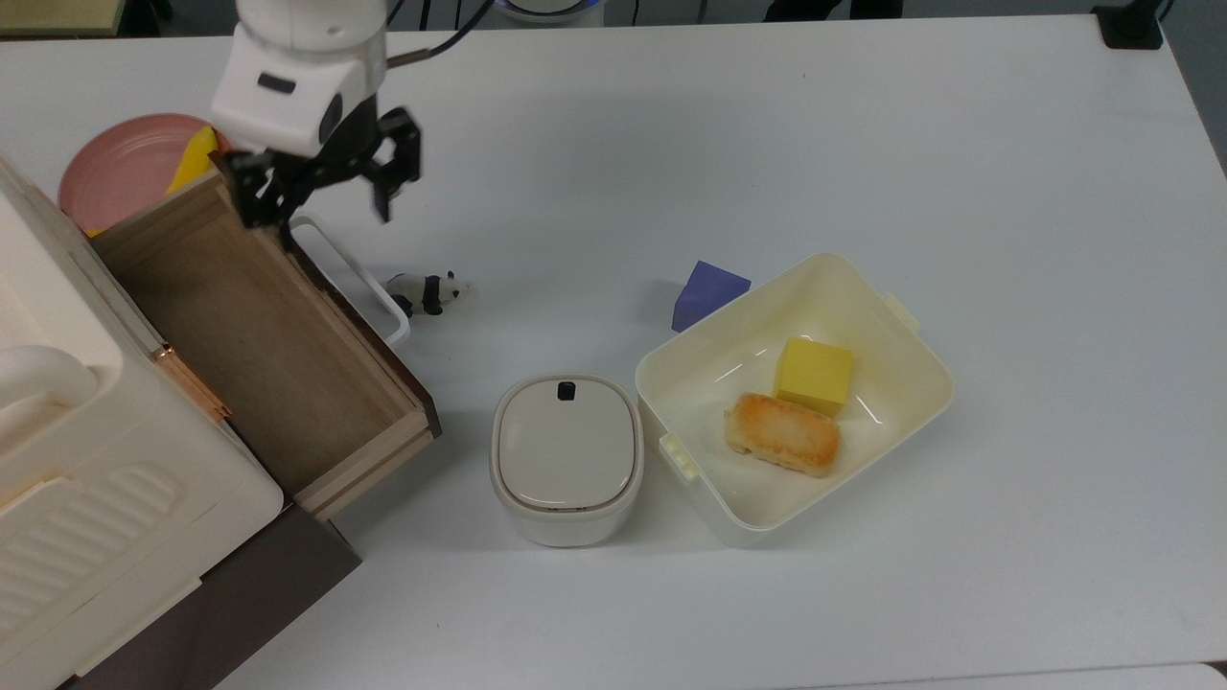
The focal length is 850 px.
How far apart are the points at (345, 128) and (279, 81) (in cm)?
7.0
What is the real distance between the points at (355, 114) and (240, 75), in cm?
8.0
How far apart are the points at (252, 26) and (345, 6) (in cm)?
5.8
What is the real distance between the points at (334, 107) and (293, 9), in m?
0.060
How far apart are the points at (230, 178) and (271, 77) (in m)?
0.133
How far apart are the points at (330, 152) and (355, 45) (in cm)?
9.4
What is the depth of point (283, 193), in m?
0.634
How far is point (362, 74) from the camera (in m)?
0.528
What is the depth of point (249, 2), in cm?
48.7
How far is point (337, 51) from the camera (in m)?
0.506
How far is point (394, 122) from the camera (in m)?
0.645
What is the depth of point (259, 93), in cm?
50.0
